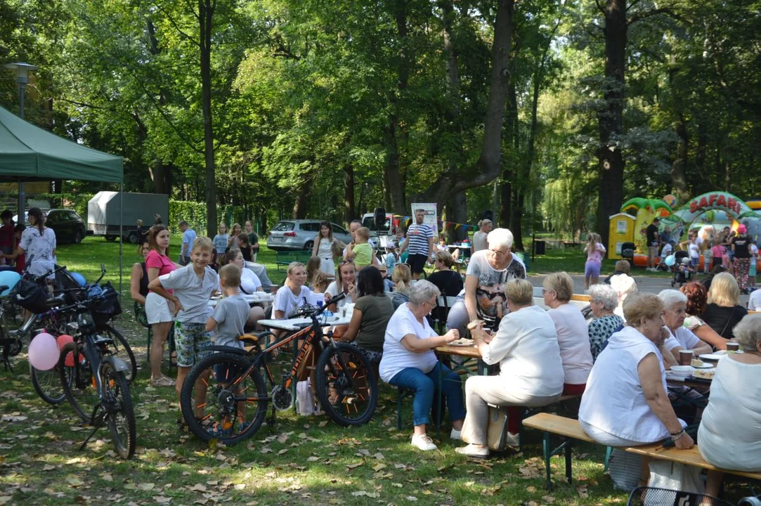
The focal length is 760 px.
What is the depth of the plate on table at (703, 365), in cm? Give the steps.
Opposite edges: (690, 364), (714, 366)
Physical size ~ 17.5 cm
Size in the image = sqrt((714 - 690)**2 + (366 - 364)**2) = 24 px
Depth = focal length * physical size / size in the image = 760 * 17.5 / 24 = 554.2 cm
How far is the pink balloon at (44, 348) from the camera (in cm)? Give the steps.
Opposite edges: (44, 332), (44, 370)
Physical size ~ 31.5 cm
Size in the image = 370 - 332 = 38 px
Depth = focal length * physical size / size in the image = 760 * 31.5 / 38 = 630.0 cm
